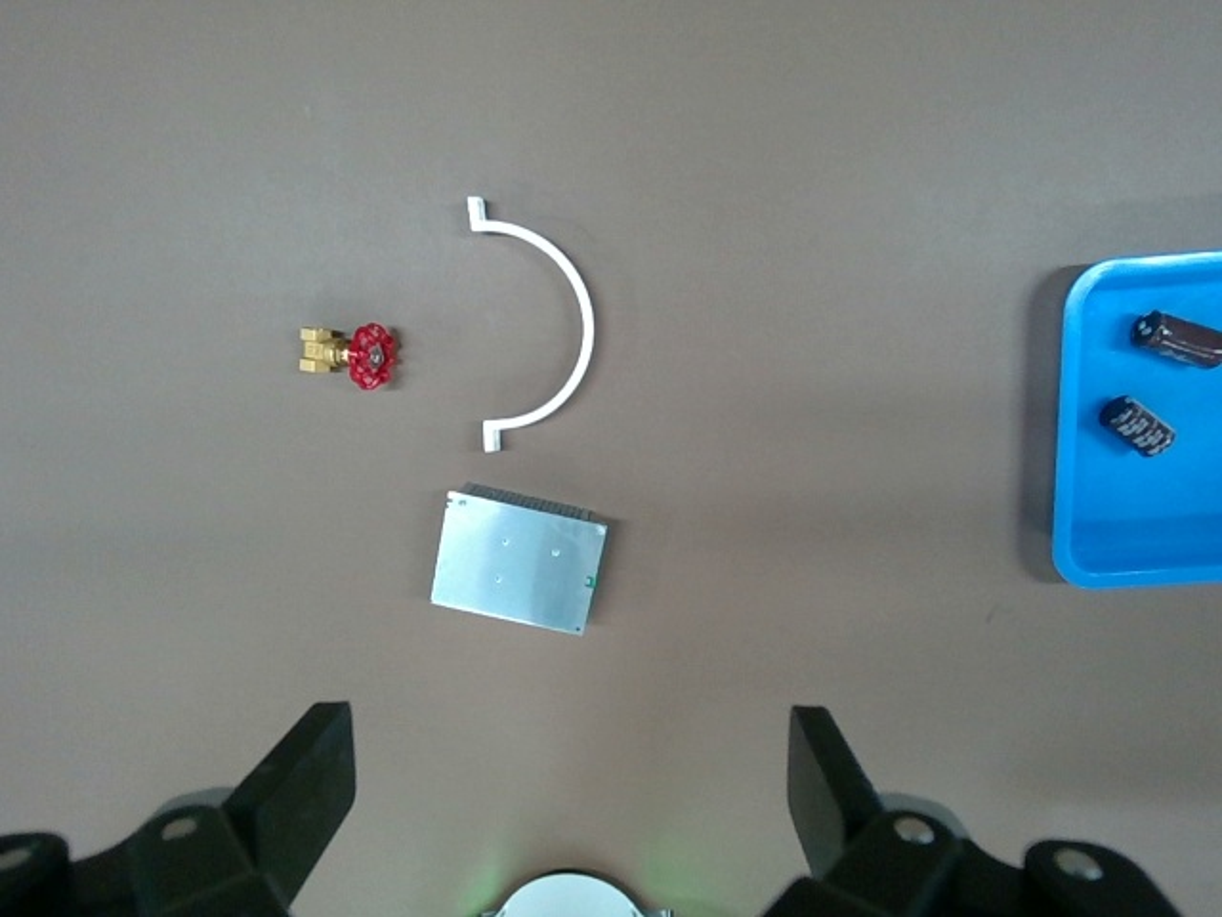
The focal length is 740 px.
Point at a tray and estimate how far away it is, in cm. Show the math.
Position in the image: (1135, 516)
Endpoints: (1137, 258), (1137, 585)
Size in the image = 585 - 258 = 327 px
True size: about 26.0 cm
Depth = focal length * true size / size in the image = 740 * 26.0 / 327 = 58.8 cm
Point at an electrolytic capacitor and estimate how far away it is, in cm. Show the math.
Position in the image: (1121, 415)
Endpoints: (1109, 403), (1165, 448)
Size in the image = sqrt((1165 - 1109)^2 + (448 - 403)^2) = 72 px
True size: about 5.6 cm
Depth = focal length * true size / size in the image = 740 * 5.6 / 72 = 57.6 cm
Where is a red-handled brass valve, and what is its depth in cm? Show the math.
Position in the image: (371, 352)
Endpoints: (302, 356), (396, 356)
Size in the image = 396 - 302 = 94 px
True size: about 7.4 cm
Depth = focal length * true size / size in the image = 740 * 7.4 / 94 = 58.3 cm
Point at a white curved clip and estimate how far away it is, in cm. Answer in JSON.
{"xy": [478, 209], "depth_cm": 56.4}
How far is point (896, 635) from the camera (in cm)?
64.9
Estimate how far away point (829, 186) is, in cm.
57.3
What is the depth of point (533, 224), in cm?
58.5
